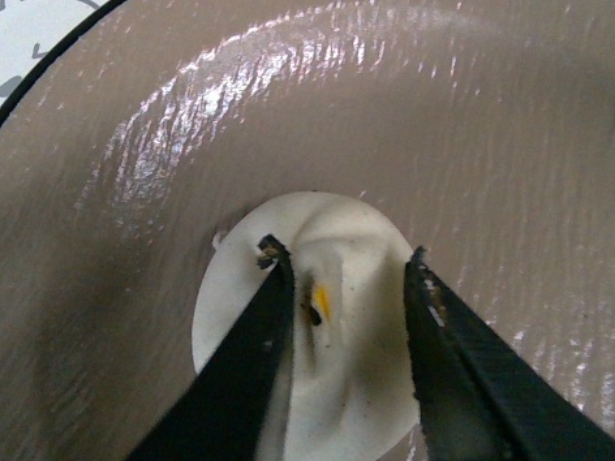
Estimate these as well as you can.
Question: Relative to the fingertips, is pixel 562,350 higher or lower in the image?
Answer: lower

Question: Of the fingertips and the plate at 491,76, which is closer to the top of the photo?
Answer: the plate at 491,76

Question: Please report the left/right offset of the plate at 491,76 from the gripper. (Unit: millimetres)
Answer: right 47 millimetres

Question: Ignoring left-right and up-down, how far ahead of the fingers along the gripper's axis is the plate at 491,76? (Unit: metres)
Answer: 0.063 metres

